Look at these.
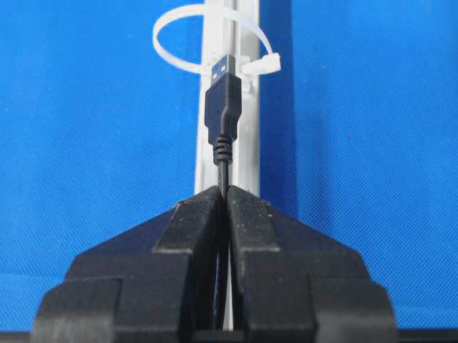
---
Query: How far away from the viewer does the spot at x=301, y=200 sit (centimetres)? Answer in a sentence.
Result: In this image, the depth of the spot at x=301, y=200 is roughly 23.8 centimetres.
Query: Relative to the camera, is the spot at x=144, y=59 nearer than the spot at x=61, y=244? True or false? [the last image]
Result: false
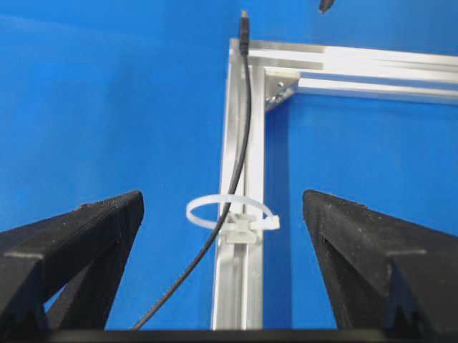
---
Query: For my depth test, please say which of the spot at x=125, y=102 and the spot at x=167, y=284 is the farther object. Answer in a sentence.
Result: As for the spot at x=125, y=102 and the spot at x=167, y=284, the farther away is the spot at x=125, y=102.
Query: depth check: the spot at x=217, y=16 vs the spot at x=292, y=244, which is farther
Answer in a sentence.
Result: Comparing the spot at x=217, y=16 with the spot at x=292, y=244, the object at greater depth is the spot at x=217, y=16.
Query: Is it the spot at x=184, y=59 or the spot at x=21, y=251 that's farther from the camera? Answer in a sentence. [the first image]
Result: Of the spot at x=184, y=59 and the spot at x=21, y=251, the one farther from the camera is the spot at x=184, y=59.
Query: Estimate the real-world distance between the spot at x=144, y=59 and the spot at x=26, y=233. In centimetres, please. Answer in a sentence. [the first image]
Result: Measured in 3D, the distance from the spot at x=144, y=59 to the spot at x=26, y=233 is 11.5 centimetres.
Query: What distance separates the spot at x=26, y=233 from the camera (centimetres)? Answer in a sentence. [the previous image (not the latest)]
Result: The spot at x=26, y=233 has a depth from the camera of 22.3 centimetres.
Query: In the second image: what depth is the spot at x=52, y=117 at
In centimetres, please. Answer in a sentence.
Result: The range from the camera to the spot at x=52, y=117 is 36.7 centimetres.
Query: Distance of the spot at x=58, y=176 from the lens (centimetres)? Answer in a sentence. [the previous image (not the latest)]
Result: The camera is separated from the spot at x=58, y=176 by 23.6 centimetres.
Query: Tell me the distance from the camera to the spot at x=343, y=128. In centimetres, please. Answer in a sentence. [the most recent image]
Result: Seen from the camera, the spot at x=343, y=128 lies at a depth of 38.4 centimetres.
